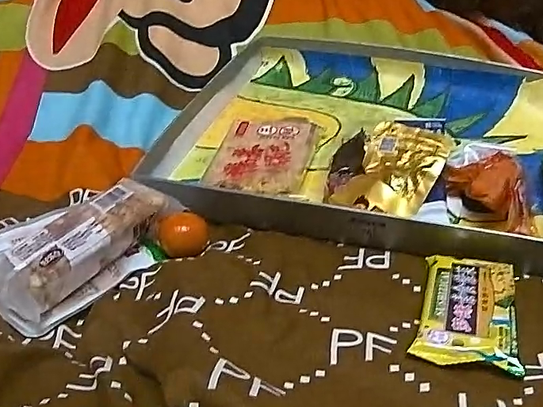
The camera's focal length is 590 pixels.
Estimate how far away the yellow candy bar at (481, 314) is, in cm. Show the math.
Physical size ~ 5.1 cm
Edge pixels: (422, 308), (516, 319)
Apparent size = sqrt((516 - 422)**2 + (319 - 308)**2) = 95 px
Depth = focal length * physical size / apparent size = 590 * 5.1 / 95 = 31.7 cm
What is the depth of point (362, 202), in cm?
40.4
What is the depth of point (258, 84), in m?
0.56
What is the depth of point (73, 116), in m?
0.49
